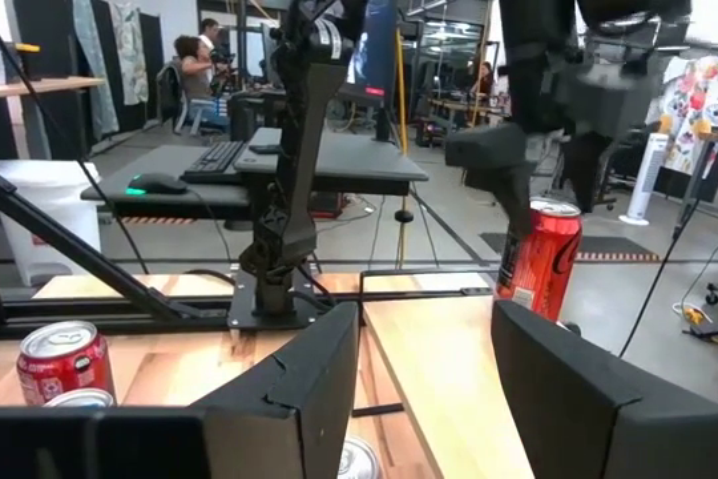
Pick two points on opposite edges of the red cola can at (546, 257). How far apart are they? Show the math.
Actual size: about 6.1 cm
Edges: (505, 246), (572, 265)
Size in pixels = sqrt((572 - 505)^2 + (265 - 246)^2) = 70 px
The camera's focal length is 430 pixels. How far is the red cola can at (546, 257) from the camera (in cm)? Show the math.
Distance = focal length * actual size / size in pixels = 430 * 6.1 / 70 = 37.5 cm
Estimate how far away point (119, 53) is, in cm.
465.3
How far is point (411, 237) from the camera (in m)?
3.262
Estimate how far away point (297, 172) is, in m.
0.530
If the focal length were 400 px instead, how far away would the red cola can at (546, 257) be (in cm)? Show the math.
Distance = focal length * actual size / size in pixels = 400 * 6.1 / 70 = 34.9 cm
